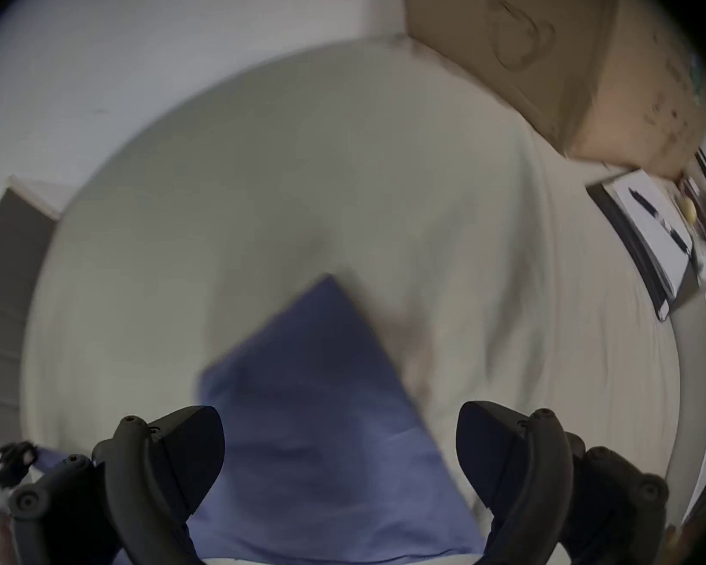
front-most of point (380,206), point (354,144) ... point (380,206)
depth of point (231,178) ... 220 millimeters
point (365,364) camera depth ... 133 millimeters
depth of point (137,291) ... 183 millimeters
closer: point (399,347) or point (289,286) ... point (399,347)
